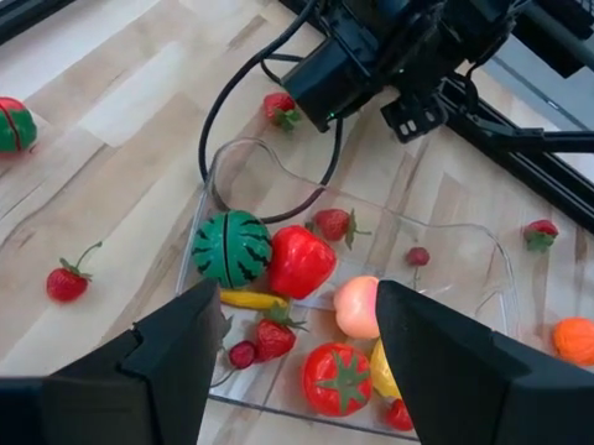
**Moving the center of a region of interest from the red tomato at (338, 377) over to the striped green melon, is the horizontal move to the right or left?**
left

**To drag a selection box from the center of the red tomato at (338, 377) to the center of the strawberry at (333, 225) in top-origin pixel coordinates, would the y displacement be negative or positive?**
negative

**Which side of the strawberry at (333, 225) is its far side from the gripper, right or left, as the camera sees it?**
right

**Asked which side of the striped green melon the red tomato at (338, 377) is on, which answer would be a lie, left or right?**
left

